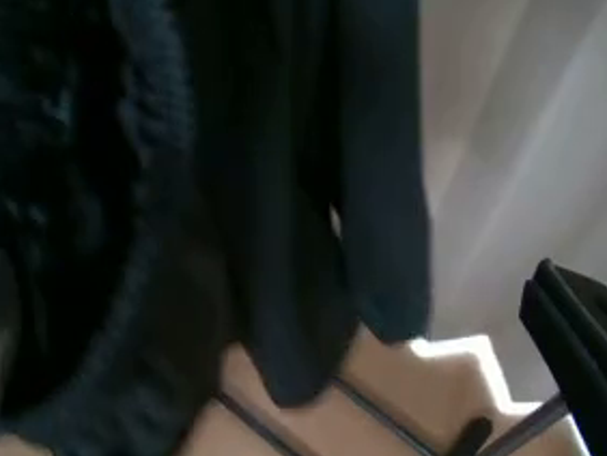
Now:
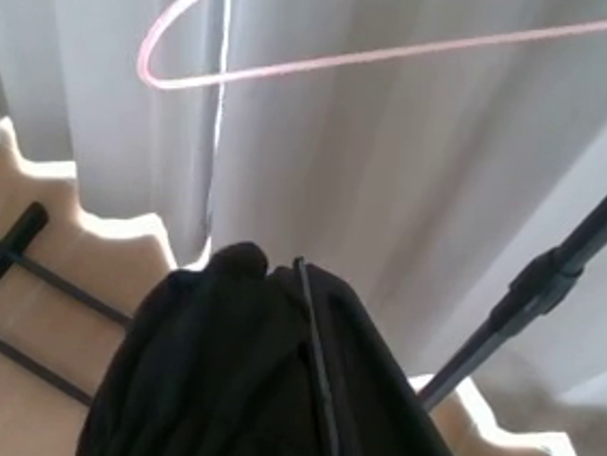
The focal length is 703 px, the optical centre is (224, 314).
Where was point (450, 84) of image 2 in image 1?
[605, 116]
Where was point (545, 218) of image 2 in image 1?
out of view
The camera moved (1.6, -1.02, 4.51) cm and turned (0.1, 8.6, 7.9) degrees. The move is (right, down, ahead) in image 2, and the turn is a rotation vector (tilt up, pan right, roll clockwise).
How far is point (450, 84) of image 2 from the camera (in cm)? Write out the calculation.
In image 1: (605, 116)
Lens distortion: small
With the camera's turn undone = (605, 116) rotated by (-0.1, -8.6, -7.9) degrees = (450, 89)
Disparity in y = 89 − 84 = 5 px, too small to triangulate
Depth by eye ≈ 73.7 cm
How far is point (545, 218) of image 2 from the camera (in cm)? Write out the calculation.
In image 1: out of view, so can't triangulate
Depth by eye ≈ 77.0 cm
